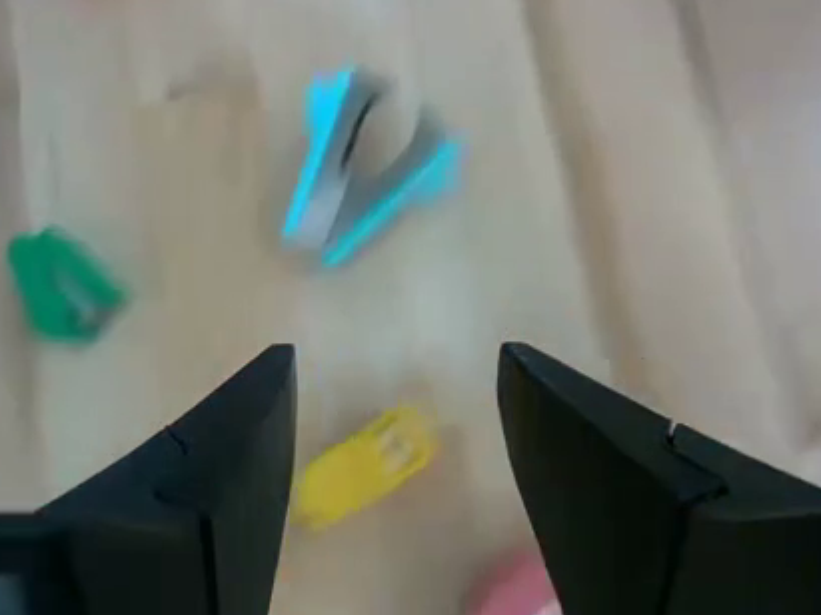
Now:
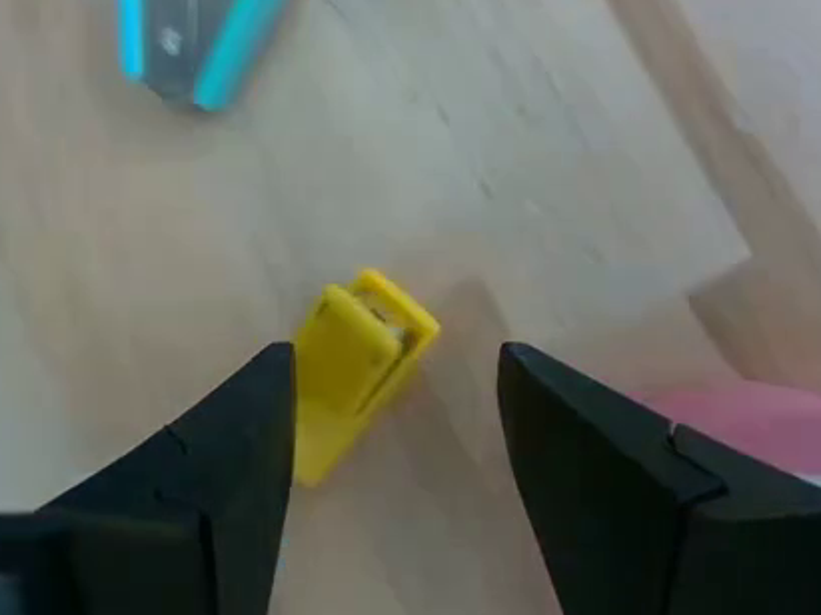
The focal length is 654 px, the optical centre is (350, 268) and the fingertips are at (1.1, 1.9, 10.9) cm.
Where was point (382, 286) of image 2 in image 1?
[405, 416]
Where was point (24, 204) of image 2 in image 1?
[186, 283]
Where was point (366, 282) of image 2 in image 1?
[395, 413]
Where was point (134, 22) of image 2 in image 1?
[300, 201]
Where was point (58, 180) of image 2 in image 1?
[214, 276]
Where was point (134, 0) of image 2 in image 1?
[305, 193]
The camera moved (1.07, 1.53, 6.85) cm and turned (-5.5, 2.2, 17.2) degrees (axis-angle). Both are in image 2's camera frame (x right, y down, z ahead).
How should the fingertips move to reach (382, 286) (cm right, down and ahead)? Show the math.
In image 1: (405, 416)
Lens distortion: small
Without the rotation = (405, 416) rotated by (5.5, -2.2, -17.2) degrees = (411, 333)
Parallax in y = 333 - 286 = 47 px
Pixels from centre = 333 - 268 = 65 px
Depth = (focal length × move down - pixels from centre × move ahead) / parallax = (654 × 1.53 - 65 × 6.85) / 47 = (1000.62 - 445.25) / 47 = 555.37 / 47 = 11.8 cm
Right of the camera = (x - centre x) × depth / focal length = (382 - 350) × 11.8 / 654 = 0.6 cm
Down from the camera = (y - centre y) × depth / focal length = (286 - 268) × 11.8 / 654 = 0.3 cm
Offset = (right, down, depth) - fingertips = (0.6, 0.3, 11.8) - (1.1, 1.9, 10.9) = (-0.5, -1.6, 0.9) cm
Is that point where the fingertips would close? maybe
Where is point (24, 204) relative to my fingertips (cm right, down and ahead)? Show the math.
In image 1: (186, 283)
Lens distortion: small
Without the rotation = (186, 283) rotated by (5.5, -2.2, -17.2) degrees = (162, 273)
Parallax in x = 162 - 24 = 138 px
Pixels from centre = 162 - 350 = -188 px
Depth = (focal length × move right - pixels from centre × move ahead) / parallax = (654 × 1.07 - (-188) × 6.85) / 138 = (699.78 - (-1287.8)) / 138 = 1987.58 / 138 = 14.4 cm
Right of the camera = (x - centre x) × depth / focal length = (24 - 350) × 14.4 / 654 = -7.2 cm
Down from the camera = (y - centre y) × depth / focal length = (204 - 268) × 14.4 / 654 = -1.4 cm
Offset = (right, down, depth) - fingertips = (-7.2, -1.4, 14.4) - (1.1, 1.9, 10.9) = (-8.3, -3.3, 3.5) cm
Is that point where the fingertips would close? no
